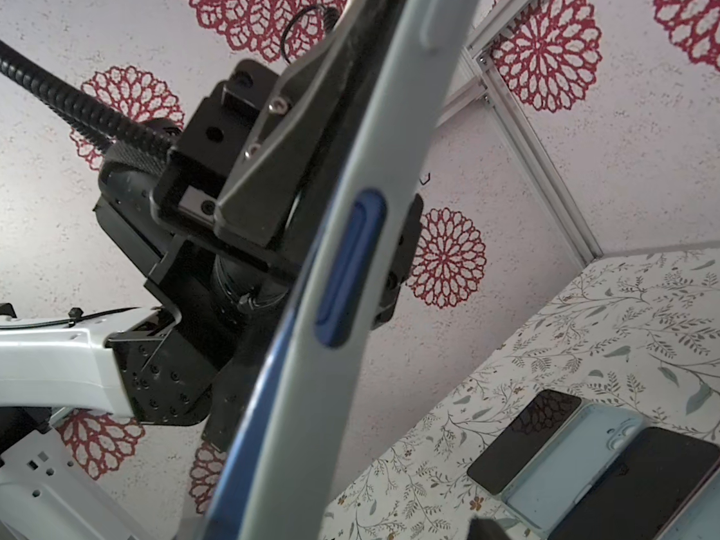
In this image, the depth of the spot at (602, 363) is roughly 54.2 centimeters.
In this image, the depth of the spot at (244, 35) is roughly 72.3 centimeters.
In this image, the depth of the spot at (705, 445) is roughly 35.7 centimeters.
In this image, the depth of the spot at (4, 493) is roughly 33.2 centimeters.
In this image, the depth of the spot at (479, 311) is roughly 81.7 centimeters.
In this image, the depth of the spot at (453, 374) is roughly 79.9 centimeters.
